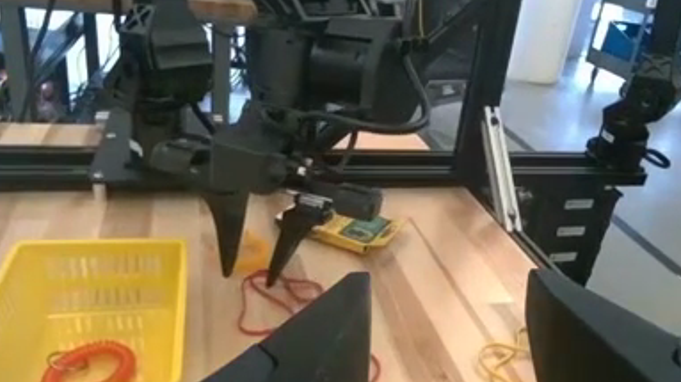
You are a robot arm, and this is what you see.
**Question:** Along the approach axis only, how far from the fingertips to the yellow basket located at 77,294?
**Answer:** 0.267 m

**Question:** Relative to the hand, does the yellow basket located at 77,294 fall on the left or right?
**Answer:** left

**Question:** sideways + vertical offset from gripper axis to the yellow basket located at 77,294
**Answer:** left by 0.247 m, then down by 0.152 m

